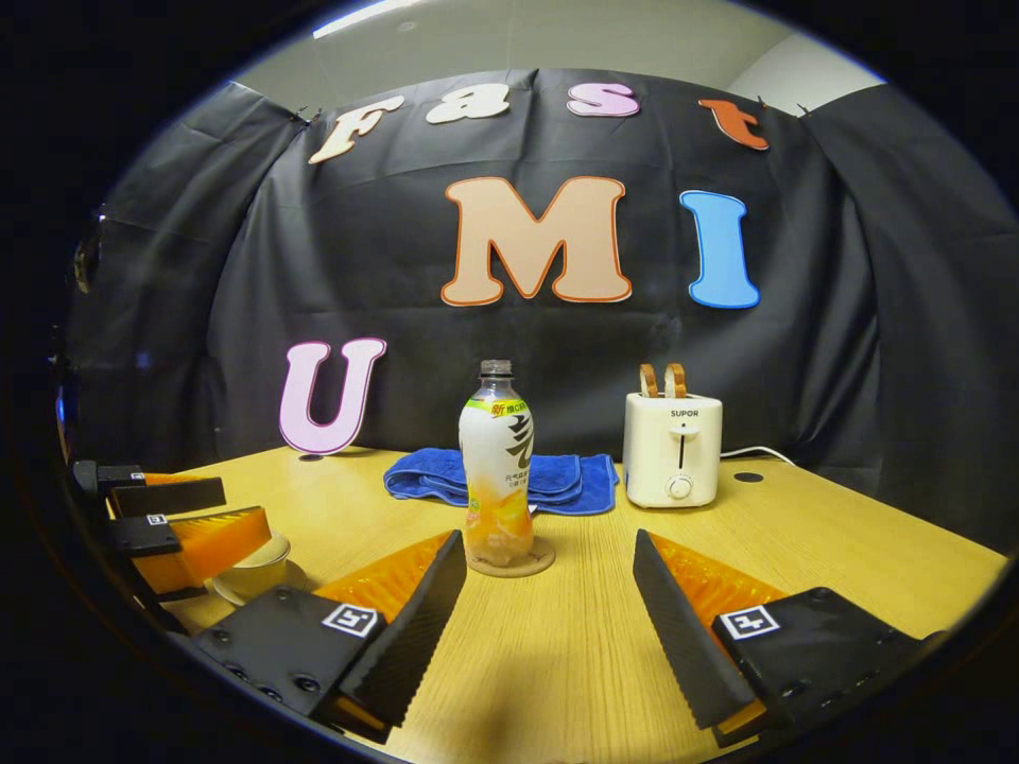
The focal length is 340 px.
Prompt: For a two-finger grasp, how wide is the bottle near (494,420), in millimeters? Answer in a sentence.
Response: For the bottle near (494,420), the width is 54 millimeters.

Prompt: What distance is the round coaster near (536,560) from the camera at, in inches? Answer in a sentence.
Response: The estimated depth of the round coaster near (536,560) from the camera is 11.2 inches.

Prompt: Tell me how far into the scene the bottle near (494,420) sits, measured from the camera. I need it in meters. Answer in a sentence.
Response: The range from the camera to the bottle near (494,420) is 0.252 meters.

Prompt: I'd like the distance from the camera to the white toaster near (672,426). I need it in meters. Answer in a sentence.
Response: From where the picture was taken, the white toaster near (672,426) is about 0.393 meters away.

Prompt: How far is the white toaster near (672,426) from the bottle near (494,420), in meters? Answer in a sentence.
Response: The segment joining the white toaster near (672,426) and the bottle near (494,420) has a length of 0.235 meters.

